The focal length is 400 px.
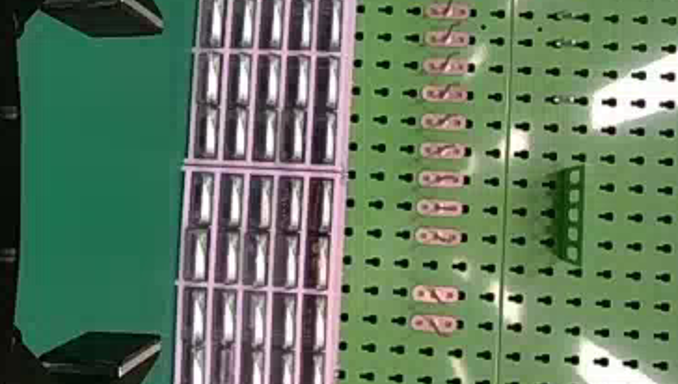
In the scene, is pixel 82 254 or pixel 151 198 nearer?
pixel 82 254

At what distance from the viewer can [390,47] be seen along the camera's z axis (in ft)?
2.307

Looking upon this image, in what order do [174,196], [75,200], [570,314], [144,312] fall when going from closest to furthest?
[75,200] < [144,312] < [174,196] < [570,314]

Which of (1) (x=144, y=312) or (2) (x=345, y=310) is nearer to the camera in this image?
(1) (x=144, y=312)

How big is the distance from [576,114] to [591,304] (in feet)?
1.071

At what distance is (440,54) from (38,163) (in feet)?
1.955

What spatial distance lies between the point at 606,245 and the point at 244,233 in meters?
0.601

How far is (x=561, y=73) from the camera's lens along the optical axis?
2.214 ft

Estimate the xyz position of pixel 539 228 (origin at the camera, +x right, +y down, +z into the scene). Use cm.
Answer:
(34.4, 6.2, 67.3)

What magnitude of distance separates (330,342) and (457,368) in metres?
0.261

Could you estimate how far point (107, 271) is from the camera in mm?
429

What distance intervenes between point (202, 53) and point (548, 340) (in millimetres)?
715

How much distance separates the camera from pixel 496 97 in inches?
27.24

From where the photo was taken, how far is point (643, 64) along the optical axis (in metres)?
0.663

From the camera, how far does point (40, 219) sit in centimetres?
34.5

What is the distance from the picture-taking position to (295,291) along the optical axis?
1.821ft

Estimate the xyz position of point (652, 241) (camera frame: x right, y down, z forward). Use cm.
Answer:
(53.4, 8.4, 65.4)

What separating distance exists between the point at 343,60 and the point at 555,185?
419 millimetres

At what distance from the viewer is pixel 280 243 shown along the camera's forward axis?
55.7 centimetres

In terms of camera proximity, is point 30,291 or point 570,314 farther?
point 570,314

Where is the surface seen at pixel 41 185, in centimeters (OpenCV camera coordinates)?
(-24.8, -0.6, 34.5)

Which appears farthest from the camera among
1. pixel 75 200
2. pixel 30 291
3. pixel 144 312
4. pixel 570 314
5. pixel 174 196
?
pixel 570 314

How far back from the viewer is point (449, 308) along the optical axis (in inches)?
26.90
